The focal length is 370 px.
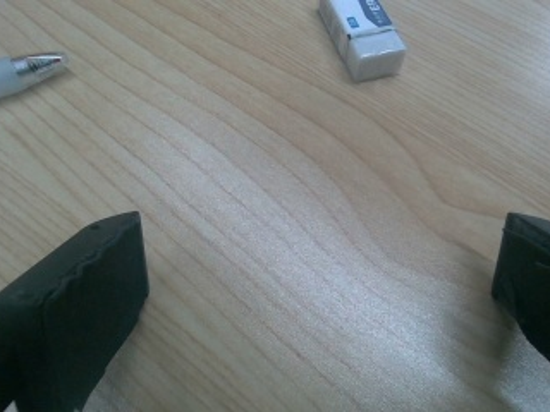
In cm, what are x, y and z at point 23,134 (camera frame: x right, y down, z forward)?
(-8.2, -2.3, 12.4)

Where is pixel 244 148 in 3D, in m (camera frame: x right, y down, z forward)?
(-0.009, -0.018, 0.119)

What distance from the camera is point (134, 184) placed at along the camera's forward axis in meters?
0.114

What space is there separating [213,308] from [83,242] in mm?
38

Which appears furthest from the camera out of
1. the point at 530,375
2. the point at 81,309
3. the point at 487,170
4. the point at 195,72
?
the point at 195,72

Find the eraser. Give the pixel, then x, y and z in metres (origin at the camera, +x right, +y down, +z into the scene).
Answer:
(365, 35), at (0.031, -0.058, 0.125)

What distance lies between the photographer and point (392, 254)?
10.2 cm

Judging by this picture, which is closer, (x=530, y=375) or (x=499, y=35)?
(x=530, y=375)

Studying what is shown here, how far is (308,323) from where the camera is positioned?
0.310ft

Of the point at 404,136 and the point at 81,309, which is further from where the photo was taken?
the point at 404,136

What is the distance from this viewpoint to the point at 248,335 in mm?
93

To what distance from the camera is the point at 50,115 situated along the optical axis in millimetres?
128

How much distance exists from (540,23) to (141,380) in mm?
185

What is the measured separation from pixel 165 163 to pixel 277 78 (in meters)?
0.050

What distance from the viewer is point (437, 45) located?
0.453 feet

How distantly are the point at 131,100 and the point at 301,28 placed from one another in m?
0.070

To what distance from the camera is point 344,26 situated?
0.128 meters

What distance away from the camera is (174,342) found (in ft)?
0.306
